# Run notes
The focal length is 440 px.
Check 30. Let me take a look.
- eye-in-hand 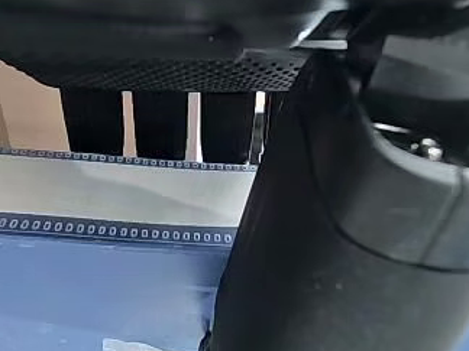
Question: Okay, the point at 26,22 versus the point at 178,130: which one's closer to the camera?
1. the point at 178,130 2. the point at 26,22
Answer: 2

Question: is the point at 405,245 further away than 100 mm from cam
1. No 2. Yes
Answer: 1

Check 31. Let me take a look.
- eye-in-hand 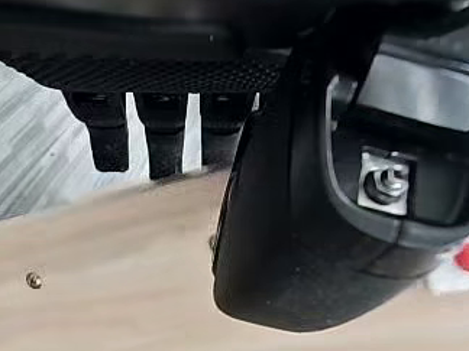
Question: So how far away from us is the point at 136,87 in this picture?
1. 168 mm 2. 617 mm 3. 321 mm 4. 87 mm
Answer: 4

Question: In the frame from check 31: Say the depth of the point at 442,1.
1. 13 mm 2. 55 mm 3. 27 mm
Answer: 2

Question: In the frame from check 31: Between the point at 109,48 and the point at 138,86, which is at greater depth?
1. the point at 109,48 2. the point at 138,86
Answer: 2

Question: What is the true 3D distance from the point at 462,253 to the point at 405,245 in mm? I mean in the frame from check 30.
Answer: 8 mm

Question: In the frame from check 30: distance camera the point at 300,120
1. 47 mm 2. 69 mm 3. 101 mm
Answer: 2

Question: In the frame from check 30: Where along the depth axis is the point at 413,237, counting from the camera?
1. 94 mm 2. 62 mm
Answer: 2

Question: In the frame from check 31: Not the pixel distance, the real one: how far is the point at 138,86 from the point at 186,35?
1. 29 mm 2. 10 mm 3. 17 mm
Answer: 1

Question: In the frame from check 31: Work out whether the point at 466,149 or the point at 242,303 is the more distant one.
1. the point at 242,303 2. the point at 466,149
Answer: 1

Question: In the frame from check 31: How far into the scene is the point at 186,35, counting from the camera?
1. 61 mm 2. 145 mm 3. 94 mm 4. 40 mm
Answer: 1

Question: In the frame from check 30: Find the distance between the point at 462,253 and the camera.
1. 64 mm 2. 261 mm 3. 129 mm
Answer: 1

